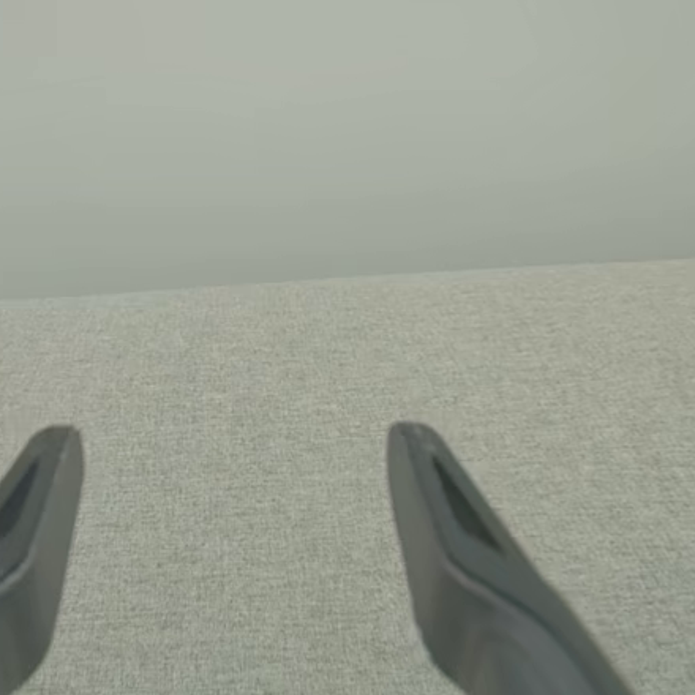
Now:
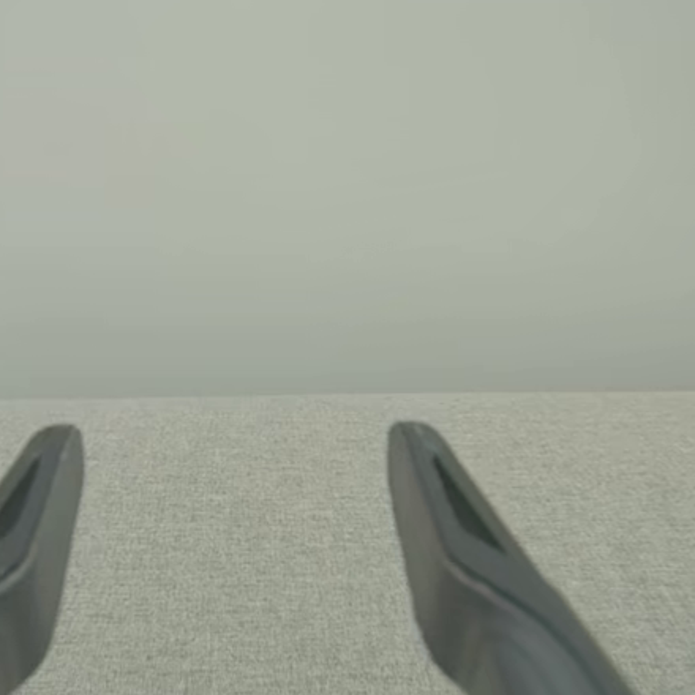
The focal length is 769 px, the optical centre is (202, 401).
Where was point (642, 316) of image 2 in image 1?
[648, 179]
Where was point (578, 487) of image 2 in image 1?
[589, 366]
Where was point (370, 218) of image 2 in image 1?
[363, 84]
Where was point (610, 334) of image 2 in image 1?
[615, 199]
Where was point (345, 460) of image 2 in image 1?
[347, 349]
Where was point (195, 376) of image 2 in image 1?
[184, 264]
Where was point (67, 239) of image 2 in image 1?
[40, 123]
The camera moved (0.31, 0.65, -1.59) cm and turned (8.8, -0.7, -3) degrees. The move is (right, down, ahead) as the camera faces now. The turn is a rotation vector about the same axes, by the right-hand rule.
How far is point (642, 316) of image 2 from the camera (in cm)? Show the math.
In image 1: (648, 179)
Lens distortion: too large to triangulate
Depth by eye ≈ 65.1 cm
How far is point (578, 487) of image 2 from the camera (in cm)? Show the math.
In image 1: (589, 366)
Lens distortion: small
With the camera's turn undone = (589, 366) rotated by (-8.8, 0.7, 3) degrees = (602, 505)
Disparity in x = 602 - 578 = 24 px
Pixels from centre = 602 - 202 = 400 px
Depth = (focal length × move right - pixels from centre × move ahead) / disparity = (769 × 0.31 - 400 × (-1.59)) / 24 = (238.39 - (-636)) / 24 = 874.39 / 24 = 36.4 cm
